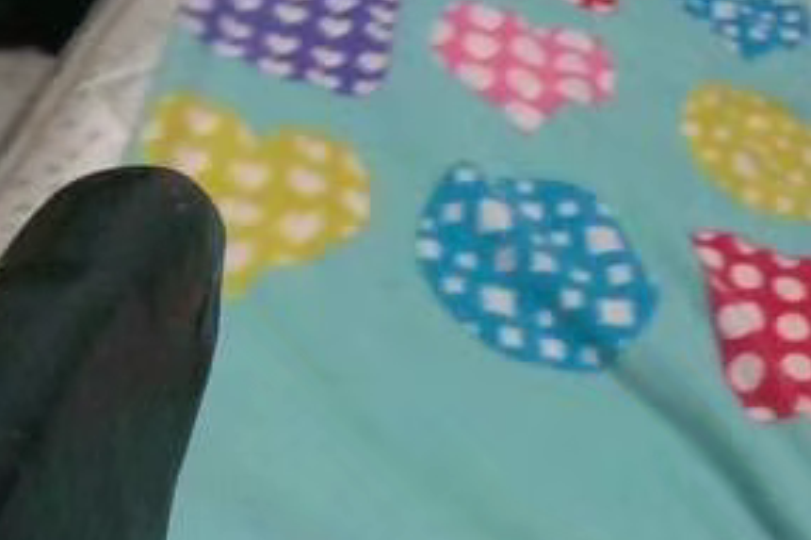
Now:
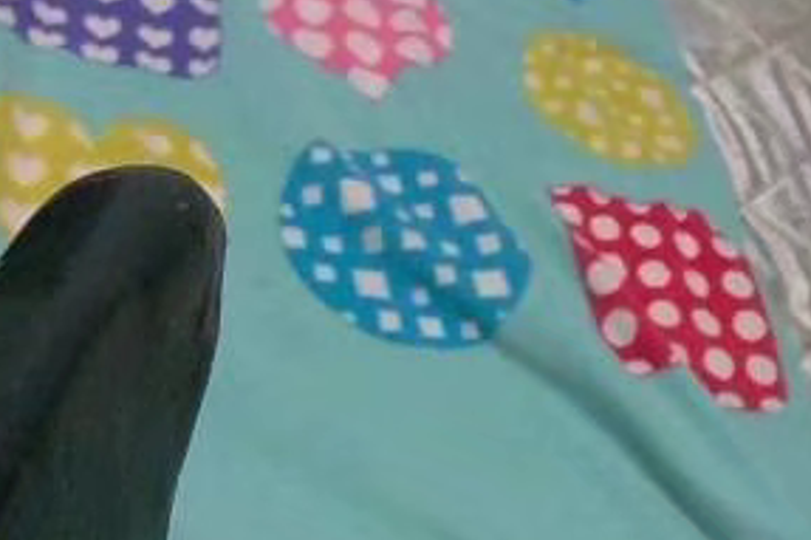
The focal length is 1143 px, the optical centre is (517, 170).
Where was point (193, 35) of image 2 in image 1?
[363, 58]
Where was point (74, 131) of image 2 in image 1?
[240, 131]
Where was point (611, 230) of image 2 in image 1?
[752, 279]
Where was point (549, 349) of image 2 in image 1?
[668, 383]
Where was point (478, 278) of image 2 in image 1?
[604, 306]
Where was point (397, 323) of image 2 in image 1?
[517, 340]
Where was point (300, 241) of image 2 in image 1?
[435, 253]
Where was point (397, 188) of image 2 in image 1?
[537, 214]
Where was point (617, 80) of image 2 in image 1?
[780, 137]
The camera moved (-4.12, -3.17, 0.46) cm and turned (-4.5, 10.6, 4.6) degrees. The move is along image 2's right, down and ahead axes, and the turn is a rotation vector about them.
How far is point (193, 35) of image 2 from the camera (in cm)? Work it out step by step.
In image 1: (363, 58)
Lens distortion: small
Without the rotation = (363, 58) rotated by (4.5, -10.6, -4.6) degrees = (124, -18)
Parallax in x = 124 - 193 = -69 px
Pixels from centre = 124 - 517 = -393 px
Depth = (focal length * move right - pixels from centre * move ahead) / parallax = (1143 * (-4.12) - (-393) * 0.46) / (-69) = (-4709.16 - (-180.78)) / (-69) = -4528.38 / (-69) = 65.6 cm
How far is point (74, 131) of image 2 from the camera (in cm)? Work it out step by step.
In image 1: (240, 131)
Lens distortion: small
Without the rotation = (240, 131) rotated by (4.5, -10.6, -4.6) degrees = (-5, 68)
Parallax in x = -5 - 74 = -79 px
Pixels from centre = -5 - 517 = -522 px
Depth = (focal length * move right - pixels from centre * move ahead) / parallax = (1143 * (-4.12) - (-522) * 0.46) / (-79) = (-4709.16 - (-240.12)) / (-79) = -4469.04 / (-79) = 56.6 cm
